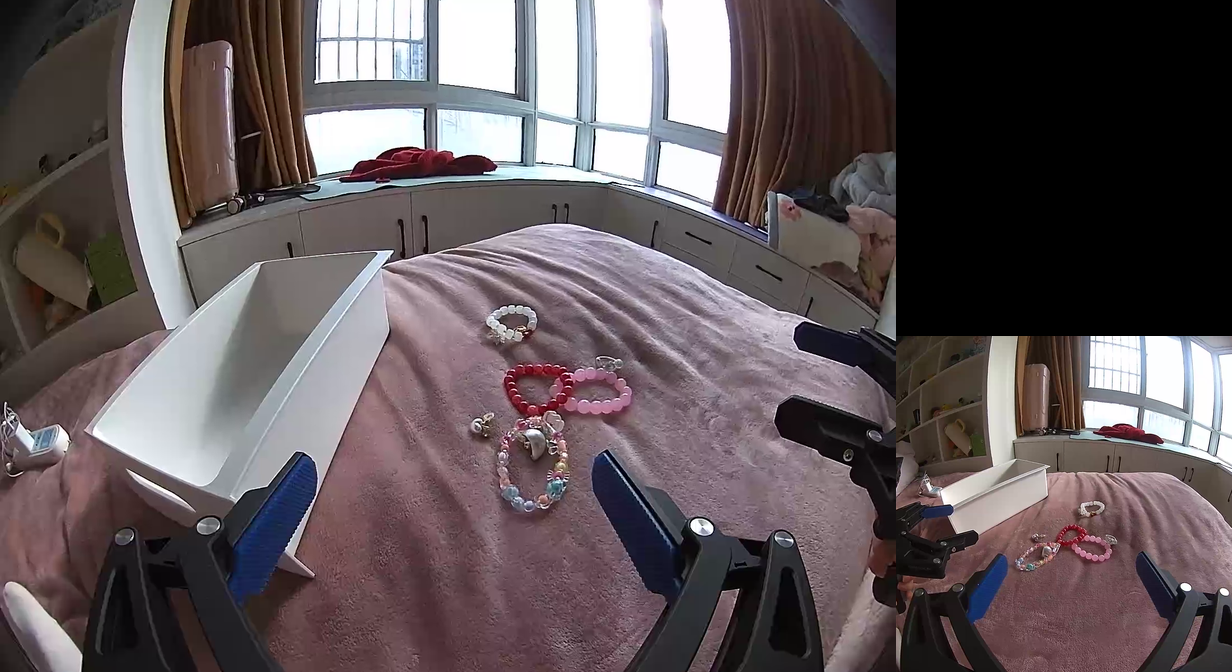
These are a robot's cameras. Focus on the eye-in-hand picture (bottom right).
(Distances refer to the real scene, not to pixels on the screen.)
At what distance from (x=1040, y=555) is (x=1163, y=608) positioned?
0.824ft

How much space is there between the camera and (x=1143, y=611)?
0.163 meters

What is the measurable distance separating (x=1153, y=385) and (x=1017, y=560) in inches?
78.41

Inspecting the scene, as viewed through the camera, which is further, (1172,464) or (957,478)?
(1172,464)

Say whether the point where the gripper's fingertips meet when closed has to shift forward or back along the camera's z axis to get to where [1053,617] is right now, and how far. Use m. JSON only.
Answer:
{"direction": "forward", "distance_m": 0.049}

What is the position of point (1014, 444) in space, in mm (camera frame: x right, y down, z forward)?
(-357, -421, 1039)

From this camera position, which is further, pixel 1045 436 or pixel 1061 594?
pixel 1045 436

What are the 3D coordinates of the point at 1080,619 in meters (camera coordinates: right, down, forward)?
(0.020, 0.154, 0.171)

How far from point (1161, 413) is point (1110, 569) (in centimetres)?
188.5

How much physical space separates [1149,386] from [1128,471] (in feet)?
3.778

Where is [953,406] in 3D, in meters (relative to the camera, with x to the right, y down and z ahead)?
(-0.718, -0.625, 0.688)

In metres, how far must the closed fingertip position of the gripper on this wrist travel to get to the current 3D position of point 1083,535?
0.189

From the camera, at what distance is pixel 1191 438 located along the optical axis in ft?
4.620

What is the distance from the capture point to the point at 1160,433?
147.0 cm

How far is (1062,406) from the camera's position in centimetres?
118.2

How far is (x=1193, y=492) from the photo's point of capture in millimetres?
424

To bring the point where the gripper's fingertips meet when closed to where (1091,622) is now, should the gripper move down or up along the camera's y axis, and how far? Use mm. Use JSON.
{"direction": "down", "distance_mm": 117}

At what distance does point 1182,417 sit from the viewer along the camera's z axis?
1270 mm

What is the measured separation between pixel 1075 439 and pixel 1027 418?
1.458 ft

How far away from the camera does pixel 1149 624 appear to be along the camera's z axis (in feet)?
0.467

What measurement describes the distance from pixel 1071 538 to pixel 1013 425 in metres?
0.990

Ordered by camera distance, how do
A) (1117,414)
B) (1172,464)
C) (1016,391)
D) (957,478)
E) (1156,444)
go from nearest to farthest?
(957,478)
(1016,391)
(1172,464)
(1156,444)
(1117,414)

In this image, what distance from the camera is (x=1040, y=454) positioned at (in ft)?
3.515

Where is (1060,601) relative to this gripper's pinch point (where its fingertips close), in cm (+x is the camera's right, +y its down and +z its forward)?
(-1.4, 10.2, 7.2)

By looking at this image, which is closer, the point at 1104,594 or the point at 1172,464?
the point at 1104,594

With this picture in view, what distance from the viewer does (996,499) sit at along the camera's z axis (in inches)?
13.61

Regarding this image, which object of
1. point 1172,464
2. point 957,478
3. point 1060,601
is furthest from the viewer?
point 1172,464
